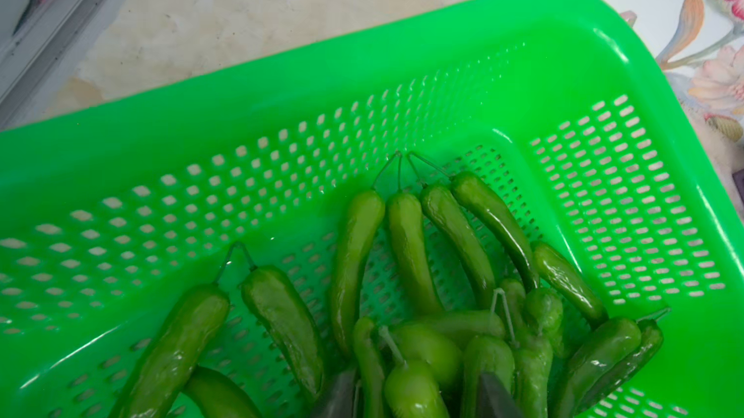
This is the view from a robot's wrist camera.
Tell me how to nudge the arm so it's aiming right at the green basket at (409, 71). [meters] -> left 0.003 m; up 0.073 m
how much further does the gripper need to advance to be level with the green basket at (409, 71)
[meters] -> about 0.081 m
